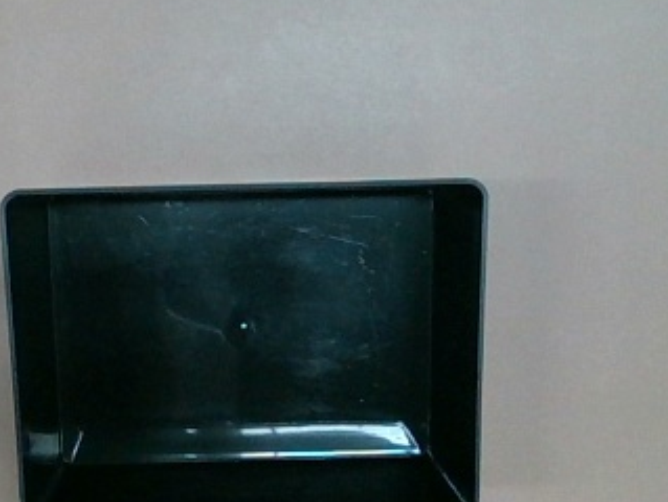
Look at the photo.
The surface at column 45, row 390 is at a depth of 595 millimetres.
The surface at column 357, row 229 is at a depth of 634 millimetres.
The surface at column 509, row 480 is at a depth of 688 millimetres.
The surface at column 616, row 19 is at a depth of 648 millimetres.
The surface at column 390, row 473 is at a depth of 632 millimetres.
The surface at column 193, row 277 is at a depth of 622 millimetres.
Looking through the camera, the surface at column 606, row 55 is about 651 millimetres away.
